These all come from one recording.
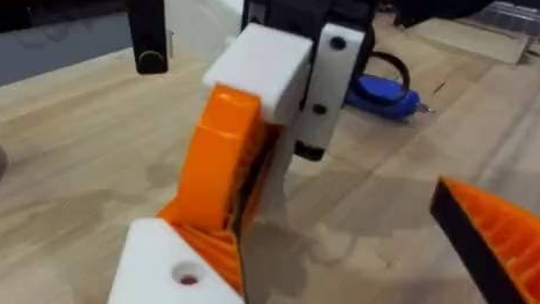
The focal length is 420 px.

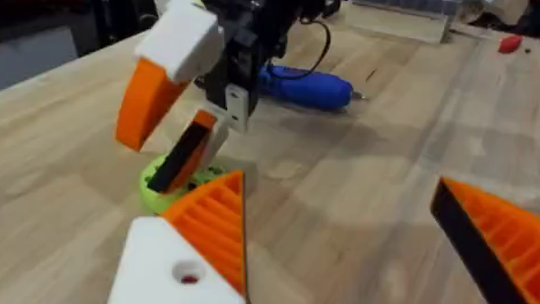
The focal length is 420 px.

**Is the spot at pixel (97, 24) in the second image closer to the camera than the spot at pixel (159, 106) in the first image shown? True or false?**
false

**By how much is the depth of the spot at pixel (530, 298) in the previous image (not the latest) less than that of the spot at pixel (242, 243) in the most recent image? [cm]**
4.4 centimetres

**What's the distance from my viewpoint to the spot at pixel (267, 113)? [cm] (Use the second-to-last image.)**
16.5 centimetres

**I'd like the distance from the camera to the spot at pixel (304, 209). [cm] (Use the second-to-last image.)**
41.7 centimetres

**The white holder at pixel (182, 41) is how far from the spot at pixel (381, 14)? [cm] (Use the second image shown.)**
63.5 centimetres

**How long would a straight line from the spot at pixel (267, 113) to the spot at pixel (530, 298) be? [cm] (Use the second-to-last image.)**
10.2 centimetres

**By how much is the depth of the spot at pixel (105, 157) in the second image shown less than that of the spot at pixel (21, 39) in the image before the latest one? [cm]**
88.5 centimetres

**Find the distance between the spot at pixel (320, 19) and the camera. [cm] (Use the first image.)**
19.3 centimetres

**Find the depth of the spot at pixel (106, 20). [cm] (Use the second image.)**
271.8 centimetres

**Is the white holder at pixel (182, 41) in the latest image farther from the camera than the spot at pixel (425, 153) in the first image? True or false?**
false

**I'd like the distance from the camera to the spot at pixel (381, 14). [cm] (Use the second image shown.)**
82.1 centimetres

